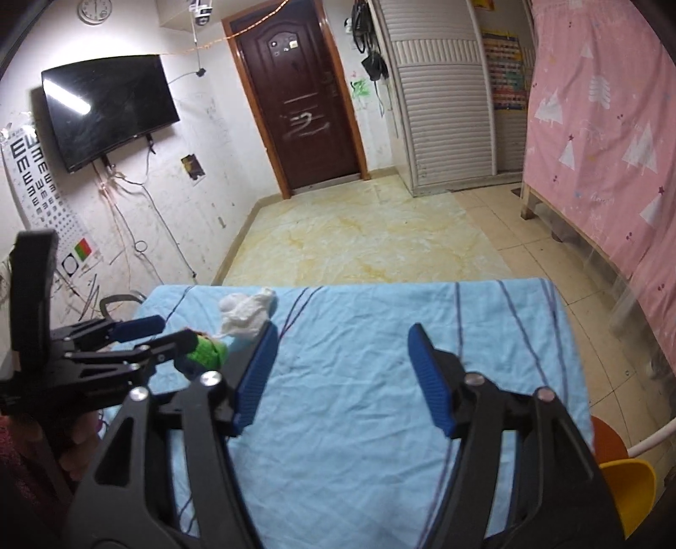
**How far is the spot at pixel (x=536, y=149) from where the picture was taken?
A. 1.068m B. 0.562m**
A

**Figure out the depth difference between the spot at pixel (x=330, y=424) and the closer spot at pixel (x=394, y=446)
A. 0.024m B. 0.006m C. 0.012m**
A

**Estimate how far from the lens the spot at pixel (x=187, y=166) is.
A. 1.454m B. 2.972m**
A

**How much farther from the camera is the spot at pixel (x=342, y=146) than the spot at pixel (x=368, y=211)?
A. 0.579m B. 0.386m C. 0.867m D. 0.258m**
B

**What's the camera's distance to the spot at pixel (x=373, y=351)?
A. 0.098m B. 0.207m**
B

**In three-dimensional space, how far apart are the spot at pixel (x=368, y=211) and the spot at pixel (x=342, y=146)?
A. 0.864m B. 0.426m**
A

